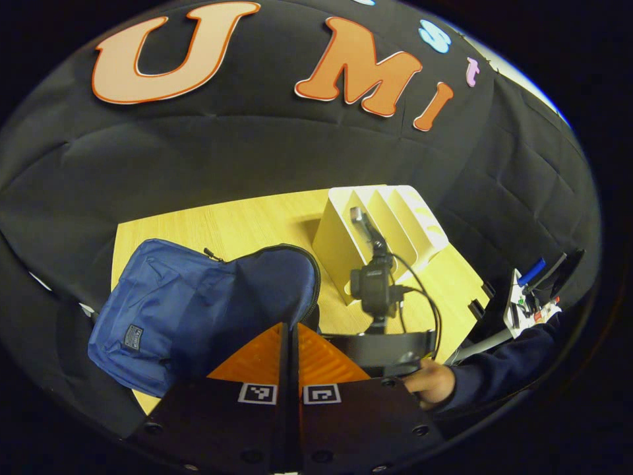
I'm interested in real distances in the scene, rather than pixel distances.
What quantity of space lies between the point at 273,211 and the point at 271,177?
4.80 inches

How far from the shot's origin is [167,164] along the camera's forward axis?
0.388m

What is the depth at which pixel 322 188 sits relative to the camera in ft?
2.547

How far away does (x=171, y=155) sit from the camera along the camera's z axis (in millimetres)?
374

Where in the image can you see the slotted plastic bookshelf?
(384, 225)

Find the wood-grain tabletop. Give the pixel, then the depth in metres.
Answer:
[245, 225], 0.585 metres

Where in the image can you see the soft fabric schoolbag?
(180,316)

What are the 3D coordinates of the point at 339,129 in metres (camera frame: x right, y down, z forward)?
(0.080, -0.356, 0.543)

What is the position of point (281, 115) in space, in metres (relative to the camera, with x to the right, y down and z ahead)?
(-0.070, -0.334, 0.423)

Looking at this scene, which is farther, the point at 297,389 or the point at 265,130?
the point at 265,130

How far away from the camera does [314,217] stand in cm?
68.6

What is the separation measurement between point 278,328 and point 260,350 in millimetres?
30

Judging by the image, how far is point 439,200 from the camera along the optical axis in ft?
3.516

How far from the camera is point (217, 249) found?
1.649 ft

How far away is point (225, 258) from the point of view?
1.618 ft

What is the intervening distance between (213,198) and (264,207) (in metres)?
0.168

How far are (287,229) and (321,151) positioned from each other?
294 mm

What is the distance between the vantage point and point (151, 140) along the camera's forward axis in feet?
1.014

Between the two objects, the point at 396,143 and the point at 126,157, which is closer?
the point at 126,157

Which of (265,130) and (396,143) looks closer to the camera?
(265,130)
